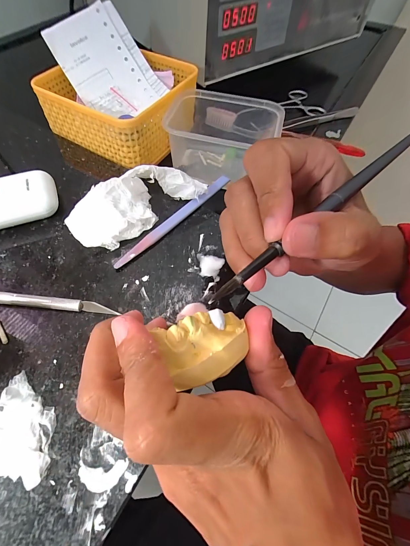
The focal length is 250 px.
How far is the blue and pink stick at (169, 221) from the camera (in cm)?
20.9
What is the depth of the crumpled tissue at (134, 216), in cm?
20.2
